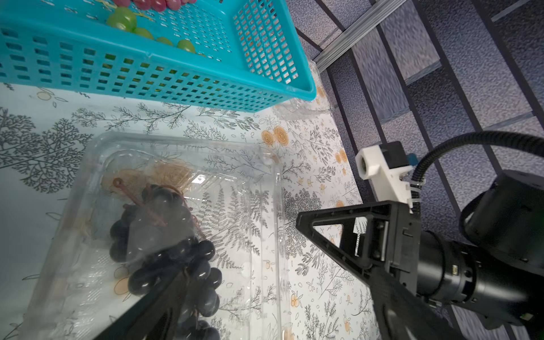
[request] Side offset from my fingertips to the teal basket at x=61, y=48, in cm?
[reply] 13.5 cm left
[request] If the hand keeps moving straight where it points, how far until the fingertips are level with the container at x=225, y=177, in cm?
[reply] 16.2 cm
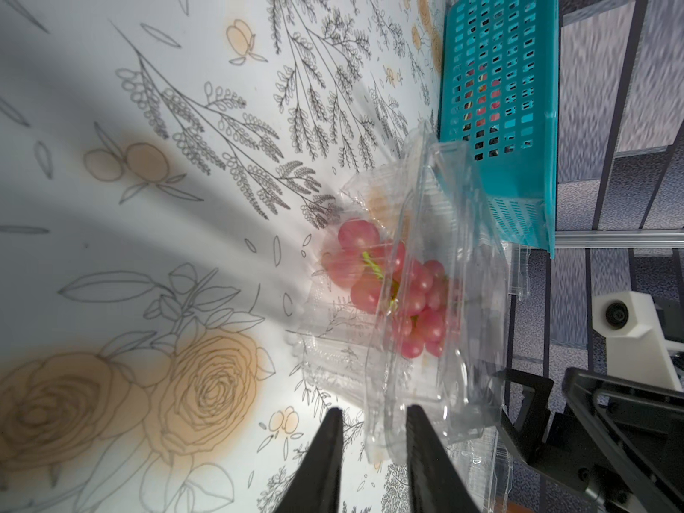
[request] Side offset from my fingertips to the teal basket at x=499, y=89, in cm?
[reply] 11.6 cm right
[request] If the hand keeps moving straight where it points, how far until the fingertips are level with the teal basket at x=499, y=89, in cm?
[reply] 23.3 cm
